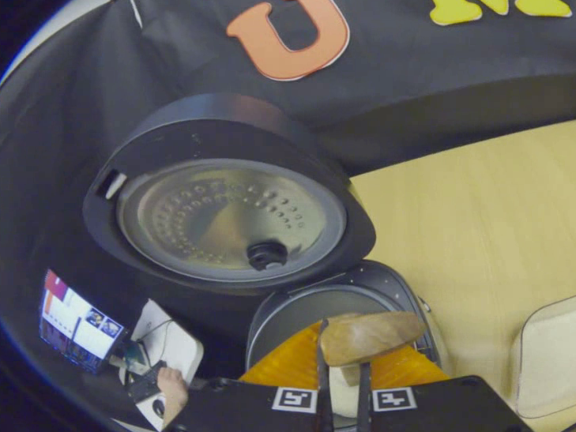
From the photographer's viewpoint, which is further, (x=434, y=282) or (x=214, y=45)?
(x=214, y=45)

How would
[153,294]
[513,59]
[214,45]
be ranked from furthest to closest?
[153,294]
[214,45]
[513,59]

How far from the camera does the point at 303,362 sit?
0.093 meters

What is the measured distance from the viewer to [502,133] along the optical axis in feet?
1.486

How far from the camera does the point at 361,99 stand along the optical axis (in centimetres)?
55.1

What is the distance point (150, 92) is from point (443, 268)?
37.90 inches

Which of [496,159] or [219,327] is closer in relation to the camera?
[496,159]

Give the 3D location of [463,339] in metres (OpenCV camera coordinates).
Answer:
(0.236, 0.197, 0.262)

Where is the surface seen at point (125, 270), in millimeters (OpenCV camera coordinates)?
(-687, 236, 893)

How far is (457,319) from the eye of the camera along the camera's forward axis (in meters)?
0.290

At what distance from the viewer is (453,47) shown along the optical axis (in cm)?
35.1

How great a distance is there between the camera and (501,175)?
397 mm

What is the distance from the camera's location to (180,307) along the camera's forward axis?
1.004 meters

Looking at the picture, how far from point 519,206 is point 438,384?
0.462 metres

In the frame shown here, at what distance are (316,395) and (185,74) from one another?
879 mm

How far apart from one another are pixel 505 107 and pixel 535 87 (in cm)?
10.7

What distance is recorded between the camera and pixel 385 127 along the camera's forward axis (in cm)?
59.0

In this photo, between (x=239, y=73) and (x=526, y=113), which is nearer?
(x=526, y=113)

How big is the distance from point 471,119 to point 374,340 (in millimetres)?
636

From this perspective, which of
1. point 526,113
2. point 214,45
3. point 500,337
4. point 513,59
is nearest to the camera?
point 500,337

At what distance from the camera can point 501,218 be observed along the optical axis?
34.4 centimetres

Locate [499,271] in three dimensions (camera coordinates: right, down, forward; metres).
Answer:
(0.318, 0.095, 0.291)

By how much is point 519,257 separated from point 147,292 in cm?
119.7
